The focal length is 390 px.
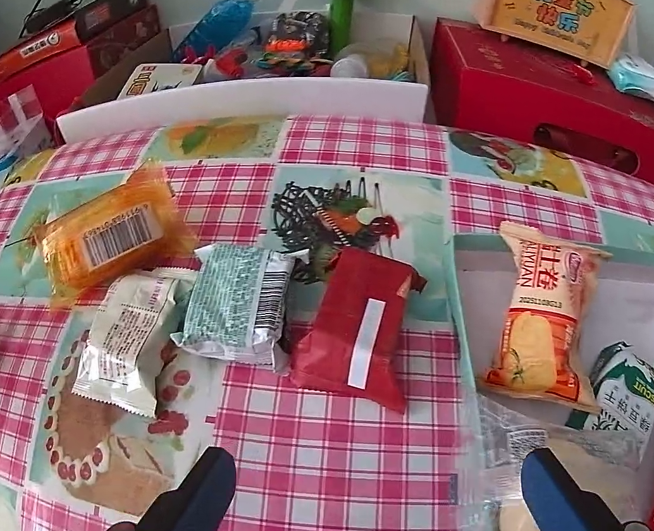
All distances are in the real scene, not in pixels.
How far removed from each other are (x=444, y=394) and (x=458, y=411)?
1.1 cm

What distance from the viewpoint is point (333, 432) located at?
173 mm

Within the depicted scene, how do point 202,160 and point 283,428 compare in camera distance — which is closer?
point 283,428

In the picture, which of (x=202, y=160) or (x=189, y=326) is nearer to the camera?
(x=189, y=326)

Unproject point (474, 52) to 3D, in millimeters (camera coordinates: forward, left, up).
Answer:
(388, -159, 262)

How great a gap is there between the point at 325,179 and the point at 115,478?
22.9 cm

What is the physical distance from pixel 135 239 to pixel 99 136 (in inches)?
9.66

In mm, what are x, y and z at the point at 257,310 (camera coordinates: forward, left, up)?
(187, 34, -21)

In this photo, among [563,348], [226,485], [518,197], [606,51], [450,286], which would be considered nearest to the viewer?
[226,485]

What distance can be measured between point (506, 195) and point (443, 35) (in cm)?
32.9

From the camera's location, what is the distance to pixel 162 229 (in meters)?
0.221

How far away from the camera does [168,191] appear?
0.233 meters

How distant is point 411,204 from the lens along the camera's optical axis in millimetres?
259

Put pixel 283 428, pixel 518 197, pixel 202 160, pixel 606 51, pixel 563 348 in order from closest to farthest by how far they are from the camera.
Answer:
pixel 563 348 → pixel 283 428 → pixel 518 197 → pixel 202 160 → pixel 606 51

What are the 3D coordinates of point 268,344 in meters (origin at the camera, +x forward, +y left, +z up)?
(0.180, 0.028, -0.037)

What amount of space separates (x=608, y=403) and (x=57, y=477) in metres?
0.295

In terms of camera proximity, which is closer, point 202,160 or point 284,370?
point 284,370

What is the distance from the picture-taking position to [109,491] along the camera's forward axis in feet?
0.498

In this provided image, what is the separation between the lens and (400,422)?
0.571 feet

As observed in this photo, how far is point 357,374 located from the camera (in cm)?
17.4

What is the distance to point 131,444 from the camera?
16.8cm

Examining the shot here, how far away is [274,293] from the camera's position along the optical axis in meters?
0.191

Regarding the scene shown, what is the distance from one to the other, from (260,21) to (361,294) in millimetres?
535
